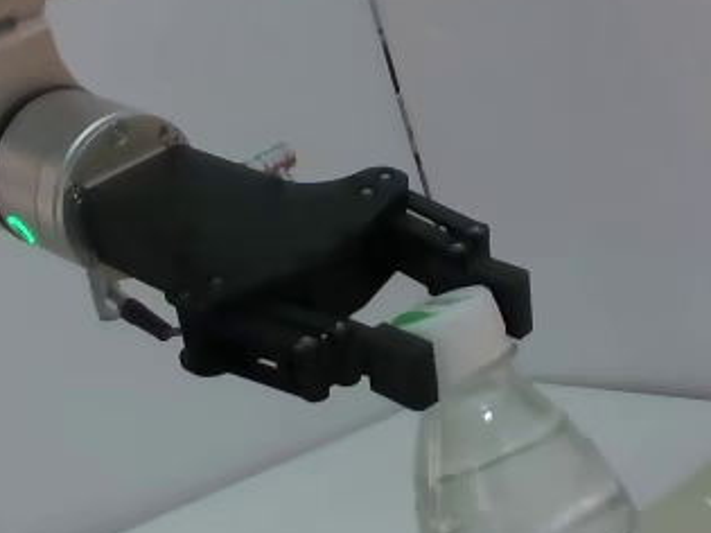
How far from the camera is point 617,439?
83.4 centimetres

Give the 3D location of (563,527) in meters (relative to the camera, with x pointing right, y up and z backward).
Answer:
(0.058, -0.073, -0.385)

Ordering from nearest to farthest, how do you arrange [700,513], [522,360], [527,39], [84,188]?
[84,188] < [700,513] < [527,39] < [522,360]

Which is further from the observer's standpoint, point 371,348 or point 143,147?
point 143,147

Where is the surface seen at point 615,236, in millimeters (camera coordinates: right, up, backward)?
(166, 19, -888)

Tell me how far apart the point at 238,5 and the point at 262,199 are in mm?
598

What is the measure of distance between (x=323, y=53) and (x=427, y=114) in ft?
0.290

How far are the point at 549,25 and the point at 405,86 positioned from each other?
0.178 metres

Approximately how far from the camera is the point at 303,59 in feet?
3.294

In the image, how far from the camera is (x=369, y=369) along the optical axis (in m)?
0.377

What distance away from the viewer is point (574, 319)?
0.951m

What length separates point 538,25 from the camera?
884 mm

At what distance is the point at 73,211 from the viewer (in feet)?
1.398

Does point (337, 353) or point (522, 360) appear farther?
point (522, 360)

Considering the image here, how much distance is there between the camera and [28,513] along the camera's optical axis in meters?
0.919

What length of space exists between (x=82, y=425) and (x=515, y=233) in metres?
0.333

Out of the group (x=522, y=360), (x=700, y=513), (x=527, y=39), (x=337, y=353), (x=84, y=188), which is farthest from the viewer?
(x=522, y=360)

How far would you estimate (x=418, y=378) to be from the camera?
0.370 meters

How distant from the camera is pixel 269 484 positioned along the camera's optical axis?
951 millimetres

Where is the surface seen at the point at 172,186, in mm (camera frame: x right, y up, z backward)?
(-56, 25, -419)

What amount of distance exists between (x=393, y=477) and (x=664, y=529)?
35.4cm

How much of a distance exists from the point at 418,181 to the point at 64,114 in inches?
24.59

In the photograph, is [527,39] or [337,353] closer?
[337,353]
